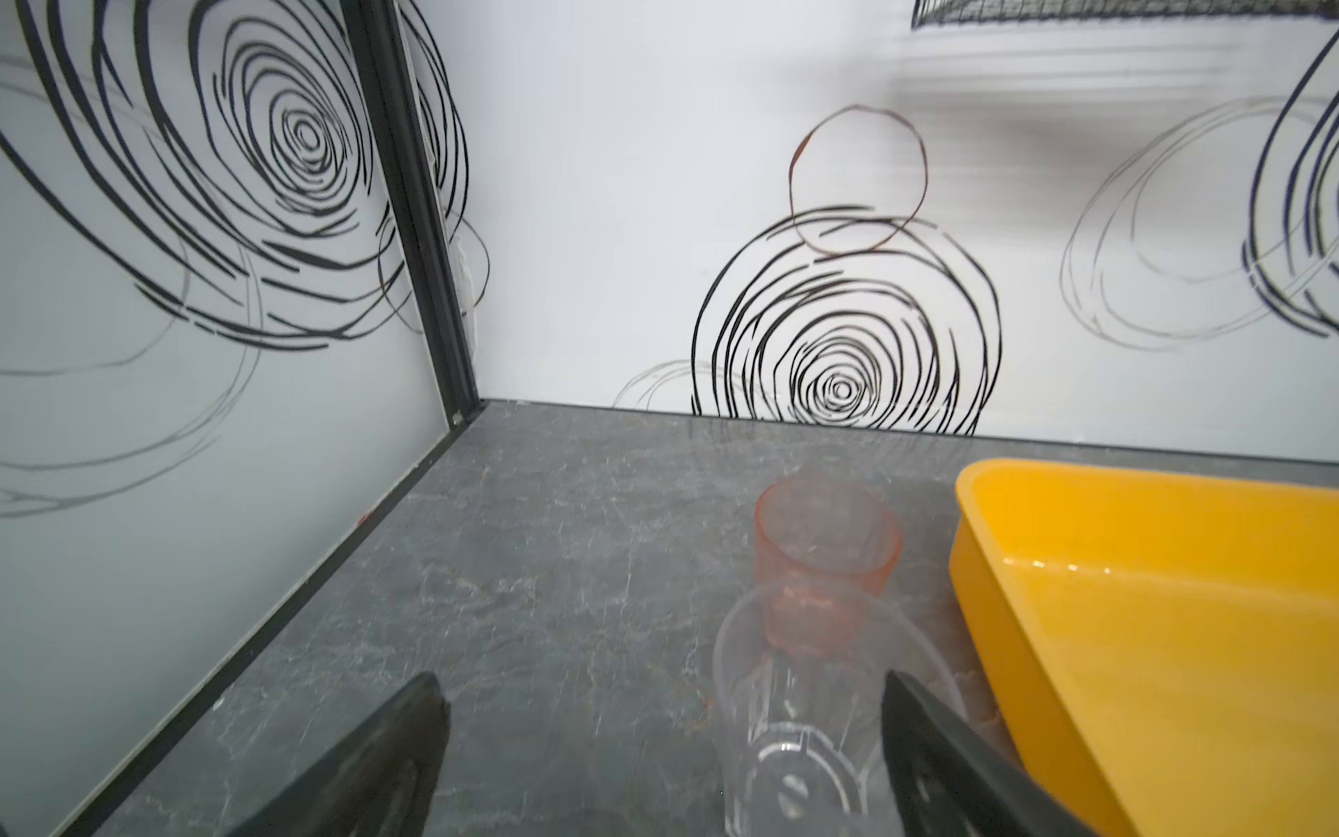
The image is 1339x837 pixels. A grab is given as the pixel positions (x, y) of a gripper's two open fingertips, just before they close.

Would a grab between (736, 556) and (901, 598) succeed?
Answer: Yes

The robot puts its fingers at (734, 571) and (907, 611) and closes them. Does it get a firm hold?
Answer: Yes

